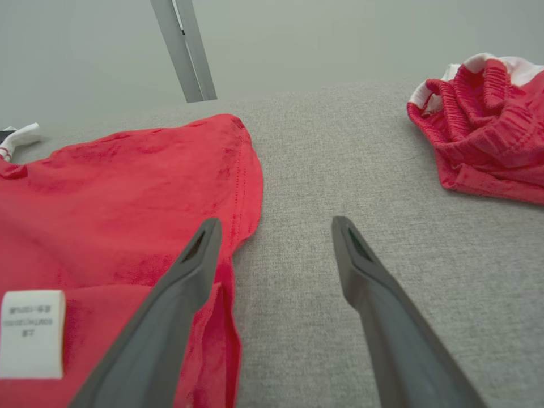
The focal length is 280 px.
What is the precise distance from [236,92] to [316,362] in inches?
23.95

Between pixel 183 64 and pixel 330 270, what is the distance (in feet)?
1.984

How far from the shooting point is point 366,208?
6.43 inches

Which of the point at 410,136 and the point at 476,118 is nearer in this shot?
the point at 476,118

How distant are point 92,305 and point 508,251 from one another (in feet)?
0.618

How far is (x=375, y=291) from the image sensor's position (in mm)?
74

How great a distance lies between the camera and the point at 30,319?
10.1 cm

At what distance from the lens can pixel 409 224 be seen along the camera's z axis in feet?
0.498

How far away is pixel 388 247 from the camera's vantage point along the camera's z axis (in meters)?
0.144

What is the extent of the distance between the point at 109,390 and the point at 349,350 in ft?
0.297

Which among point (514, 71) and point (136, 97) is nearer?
point (514, 71)

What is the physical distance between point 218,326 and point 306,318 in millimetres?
38

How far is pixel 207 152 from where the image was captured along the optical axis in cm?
19.2

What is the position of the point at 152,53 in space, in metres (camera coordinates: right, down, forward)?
(-0.252, -0.318, 0.578)

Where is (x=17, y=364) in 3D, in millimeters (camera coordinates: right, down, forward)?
(-95, 60, 98)

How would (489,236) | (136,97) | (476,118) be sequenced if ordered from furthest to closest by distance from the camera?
1. (136,97)
2. (476,118)
3. (489,236)

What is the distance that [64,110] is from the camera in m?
0.666

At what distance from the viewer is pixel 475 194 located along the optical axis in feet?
0.528

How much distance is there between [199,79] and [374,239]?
589 mm

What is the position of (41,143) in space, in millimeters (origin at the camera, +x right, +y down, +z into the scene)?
(-257, -67, 300)

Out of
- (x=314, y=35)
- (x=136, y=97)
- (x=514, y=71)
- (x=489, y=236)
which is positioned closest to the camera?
(x=489, y=236)

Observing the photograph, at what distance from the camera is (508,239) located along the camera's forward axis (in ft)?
0.452
